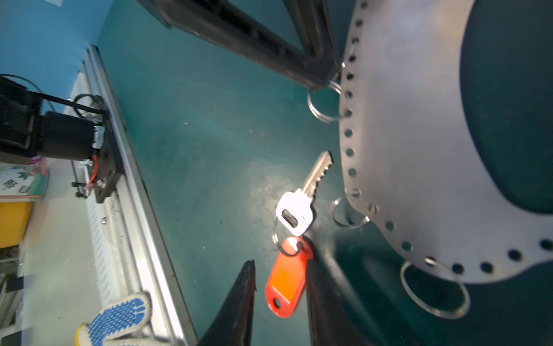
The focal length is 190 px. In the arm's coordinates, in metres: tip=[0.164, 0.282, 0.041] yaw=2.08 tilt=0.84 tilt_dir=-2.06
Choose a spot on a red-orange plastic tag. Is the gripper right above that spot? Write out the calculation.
Red-orange plastic tag: at (287, 278)
Where the gripper would land: (296, 257)
Offset right in the picture ≈ -0.006 m
Offset up in the picture ≈ -0.011 m
Picture right, in the arm's axes = (cos(yaw), sin(yaw)) = (cos(2.08), sin(2.08)) = (-0.487, 0.873)
Picture up, in the arm's axes = (-sin(yaw), cos(yaw)) = (-0.873, -0.487)
Move = offset right × picture right + offset up × picture up = -0.006 × (-0.487, 0.873) + (-0.011) × (-0.873, -0.487) = (0.013, 0.000) m
New position = tip + move = (0.164, 0.282) + (0.013, 0.000) = (0.177, 0.282) m
Length of the move = √(0.013² + 0.000²) = 0.013 m
Lined up (within 0.02 m)? 0.013 < 0.02, so yes
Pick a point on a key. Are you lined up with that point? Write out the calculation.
Key: at (301, 197)
Where the gripper would land: (296, 257)
Offset right in the picture ≈ 0.003 m
Offset up in the picture ≈ 0.033 m
Picture right, in the arm's axes = (cos(yaw), sin(yaw)) = (cos(2.08), sin(2.08)) = (-0.487, 0.873)
Picture up, in the arm's axes = (-sin(yaw), cos(yaw)) = (-0.873, -0.487)
Move = offset right × picture right + offset up × picture up = 0.003 × (-0.487, 0.873) + 0.033 × (-0.873, -0.487) = (-0.030, -0.013) m
New position = tip + move = (0.164, 0.282) + (-0.030, -0.013) = (0.134, 0.269) m
Length of the move = √((-0.030)² + (-0.013)²) = 0.033 m
Lined up (within 0.02 m)? 0.033 ≥ 0.02, so no
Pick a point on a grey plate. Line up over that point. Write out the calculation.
Grey plate: at (419, 135)
Where the gripper would land: (296, 257)
Offset right in the picture ≈ 0.068 m
Offset up in the picture ≈ 0.060 m
Picture right, in the arm's axes = (cos(yaw), sin(yaw)) = (cos(2.08), sin(2.08)) = (-0.487, 0.873)
Picture up, in the arm's axes = (-sin(yaw), cos(yaw)) = (-0.873, -0.487)
Move = offset right × picture right + offset up × picture up = 0.068 × (-0.487, 0.873) + 0.060 × (-0.873, -0.487) = (-0.085, 0.030) m
New position = tip + move = (0.164, 0.282) + (-0.085, 0.030) = (0.079, 0.312) m
Length of the move = √((-0.085)² + 0.030²) = 0.090 m
Lined up to begin with (within 0.02 m)? 0.090 ≥ 0.02, so no
